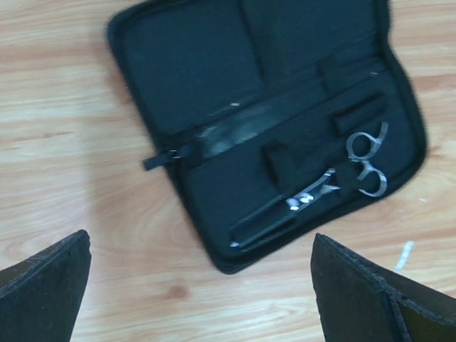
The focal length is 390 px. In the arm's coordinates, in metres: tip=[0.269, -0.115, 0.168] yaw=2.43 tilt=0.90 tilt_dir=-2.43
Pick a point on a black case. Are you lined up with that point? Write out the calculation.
Black case: at (263, 71)
Going straight down, the gripper lands at: (162, 218)
Gap right in the picture ≈ 0.076 m
Gap up in the picture ≈ 0.117 m
Picture right, in the arm's axes = (cos(yaw), sin(yaw)) = (cos(2.43), sin(2.43)) = (-0.757, 0.653)
Picture up, in the arm's axes = (-sin(yaw), cos(yaw)) = (-0.653, -0.757)
Move = gap right × picture right + gap up × picture up = 0.076 × (-0.757, 0.653) + 0.117 × (-0.653, -0.757) = (-0.134, -0.039) m
Goal = tip + move = (0.269, -0.115) + (-0.134, -0.039) = (0.135, -0.154) m
Length of the move = √((-0.134)² + (-0.039)²) = 0.140 m
Lined up (within 0.02 m)? 0.140 ≥ 0.02, so no
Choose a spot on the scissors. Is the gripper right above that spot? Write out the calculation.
Scissors: at (319, 188)
Going straight down, the gripper lands at: (162, 218)
Gap right in the picture ≈ 0.130 m
Gap up in the picture ≈ 0.026 m
Picture right, in the arm's axes = (cos(yaw), sin(yaw)) = (cos(2.43), sin(2.43)) = (-0.757, 0.653)
Picture up, in the arm's axes = (-sin(yaw), cos(yaw)) = (-0.653, -0.757)
Move = gap right × picture right + gap up × picture up = 0.130 × (-0.757, 0.653) + 0.026 × (-0.653, -0.757) = (-0.115, 0.065) m
Goal = tip + move = (0.269, -0.115) + (-0.115, 0.065) = (0.154, -0.050) m
Length of the move = √((-0.115)² + 0.065²) = 0.132 m
Lined up (within 0.02 m)? 0.132 ≥ 0.02, so no
